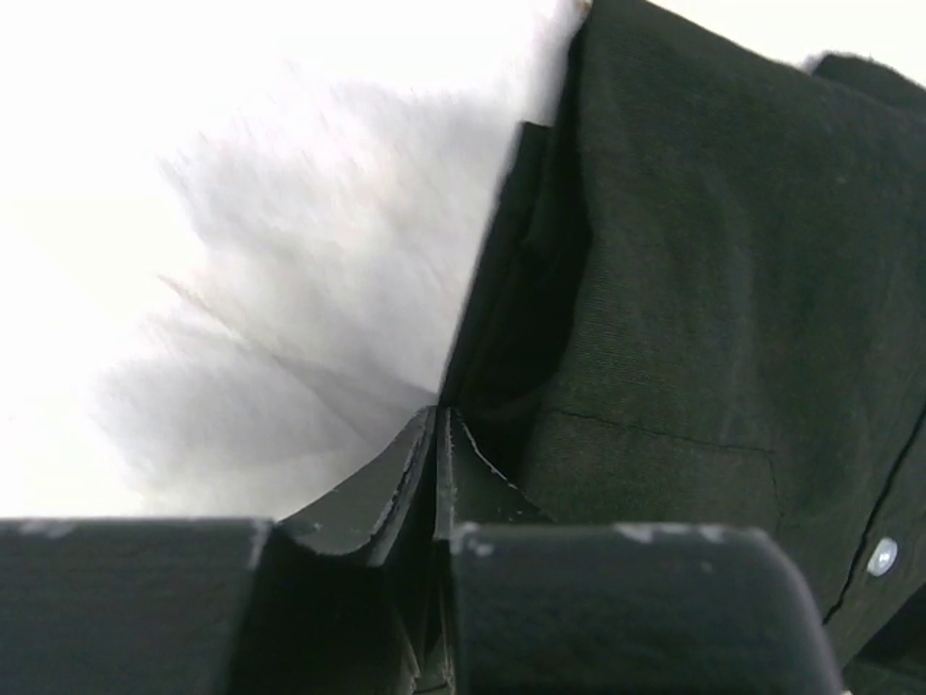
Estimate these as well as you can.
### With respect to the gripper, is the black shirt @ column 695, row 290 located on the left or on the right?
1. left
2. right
2.

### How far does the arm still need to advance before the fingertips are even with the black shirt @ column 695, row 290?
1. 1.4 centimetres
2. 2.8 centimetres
2.

